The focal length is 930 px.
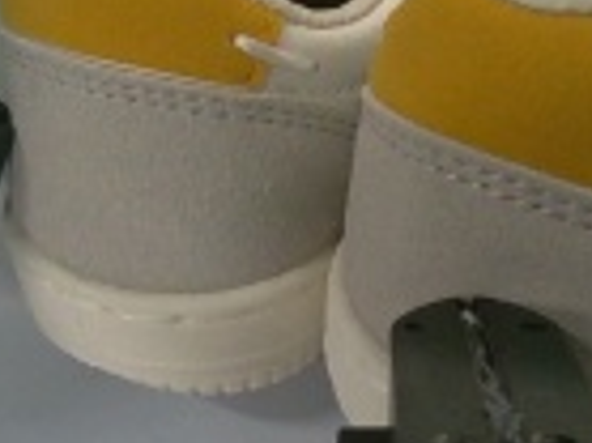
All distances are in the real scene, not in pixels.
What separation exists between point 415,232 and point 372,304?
0.69 inches

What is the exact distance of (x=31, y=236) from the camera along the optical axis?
0.476 feet

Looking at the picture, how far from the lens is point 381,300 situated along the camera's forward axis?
11.2 centimetres

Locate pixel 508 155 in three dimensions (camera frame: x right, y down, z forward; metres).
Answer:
(0.021, -0.006, 0.090)

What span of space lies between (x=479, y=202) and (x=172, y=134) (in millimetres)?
51

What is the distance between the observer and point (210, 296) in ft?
0.47

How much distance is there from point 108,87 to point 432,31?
5.3 centimetres

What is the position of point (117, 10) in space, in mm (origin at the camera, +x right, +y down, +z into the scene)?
(-22, -27, 125)

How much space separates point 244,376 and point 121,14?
0.06m

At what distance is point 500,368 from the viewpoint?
8.8cm

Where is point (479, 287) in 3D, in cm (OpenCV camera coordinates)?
(2.0, 0.7, 10.0)

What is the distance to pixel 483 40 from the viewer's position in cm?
8.8

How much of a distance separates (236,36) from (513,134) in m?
0.05

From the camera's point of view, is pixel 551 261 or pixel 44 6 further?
pixel 44 6

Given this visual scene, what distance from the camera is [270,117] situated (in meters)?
0.12

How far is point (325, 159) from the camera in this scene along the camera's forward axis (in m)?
0.13

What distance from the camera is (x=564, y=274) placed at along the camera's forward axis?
3.72 inches

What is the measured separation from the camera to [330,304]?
0.433 feet

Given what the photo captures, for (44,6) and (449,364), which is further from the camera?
(44,6)

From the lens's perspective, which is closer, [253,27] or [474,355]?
[474,355]
